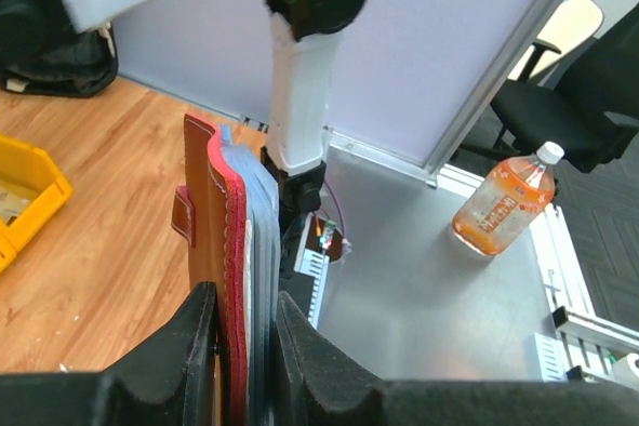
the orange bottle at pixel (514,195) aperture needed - 9.5 centimeters
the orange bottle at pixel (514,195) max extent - 19.9 centimeters
